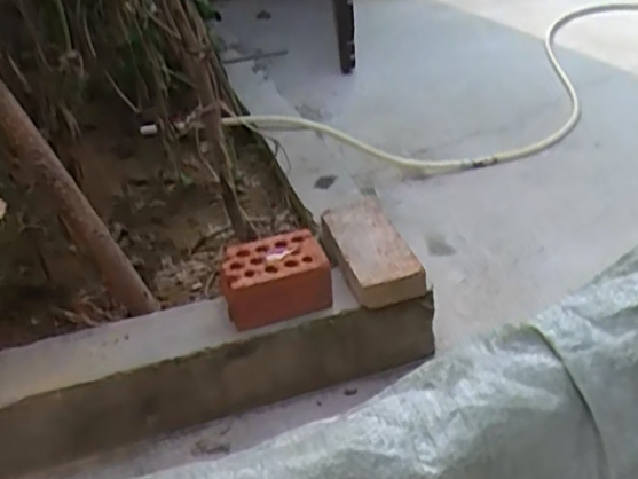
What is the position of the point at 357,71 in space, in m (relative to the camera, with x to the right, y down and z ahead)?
(0.124, -0.533, 2.154)

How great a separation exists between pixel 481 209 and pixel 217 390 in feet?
2.40

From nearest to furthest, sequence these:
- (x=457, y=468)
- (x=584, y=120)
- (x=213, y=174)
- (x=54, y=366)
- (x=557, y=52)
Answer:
(x=457, y=468), (x=54, y=366), (x=213, y=174), (x=584, y=120), (x=557, y=52)

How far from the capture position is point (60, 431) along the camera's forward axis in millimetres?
962

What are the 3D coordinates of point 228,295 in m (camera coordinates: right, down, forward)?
(-0.130, 0.080, 0.977)

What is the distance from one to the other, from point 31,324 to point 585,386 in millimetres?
960

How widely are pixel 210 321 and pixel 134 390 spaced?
145 mm

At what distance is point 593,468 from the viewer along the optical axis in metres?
0.39

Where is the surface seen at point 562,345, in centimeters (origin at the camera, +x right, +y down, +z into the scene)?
(14.1, 6.1, 39.3)

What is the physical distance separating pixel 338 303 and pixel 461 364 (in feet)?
2.01

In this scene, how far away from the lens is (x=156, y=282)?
3.815 ft

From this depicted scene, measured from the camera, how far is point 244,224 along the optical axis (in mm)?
1168

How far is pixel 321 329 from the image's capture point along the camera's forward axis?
101.4 cm

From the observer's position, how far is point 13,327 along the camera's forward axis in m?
1.10

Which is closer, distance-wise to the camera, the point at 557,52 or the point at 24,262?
the point at 24,262

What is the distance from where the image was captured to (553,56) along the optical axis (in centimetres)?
215.0

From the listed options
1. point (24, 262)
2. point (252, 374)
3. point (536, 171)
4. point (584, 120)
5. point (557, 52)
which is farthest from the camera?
point (557, 52)

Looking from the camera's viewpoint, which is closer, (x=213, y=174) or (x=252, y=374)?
(x=252, y=374)

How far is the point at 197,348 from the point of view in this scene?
3.252 feet

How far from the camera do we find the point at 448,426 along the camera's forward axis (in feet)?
1.22

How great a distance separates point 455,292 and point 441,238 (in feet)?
0.46

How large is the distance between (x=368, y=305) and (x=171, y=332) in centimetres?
29.8

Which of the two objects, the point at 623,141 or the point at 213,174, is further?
the point at 623,141
